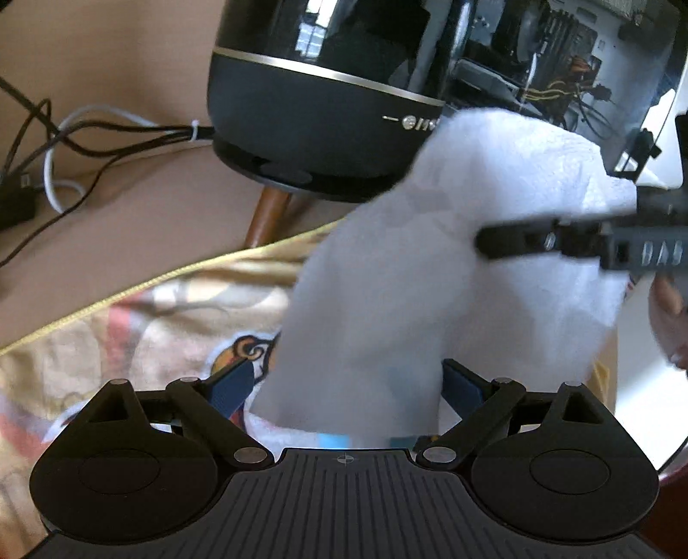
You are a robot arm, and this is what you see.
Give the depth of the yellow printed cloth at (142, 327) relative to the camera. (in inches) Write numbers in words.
Six inches
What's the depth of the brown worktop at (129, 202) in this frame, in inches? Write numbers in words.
Ten inches
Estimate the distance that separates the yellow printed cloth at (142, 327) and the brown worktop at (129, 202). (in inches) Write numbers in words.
Six inches
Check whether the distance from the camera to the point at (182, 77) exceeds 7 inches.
Yes
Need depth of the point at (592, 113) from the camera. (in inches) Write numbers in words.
Twelve inches
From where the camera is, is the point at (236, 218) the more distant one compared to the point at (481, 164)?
Yes
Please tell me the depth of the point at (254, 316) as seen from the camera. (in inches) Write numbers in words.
Eight inches
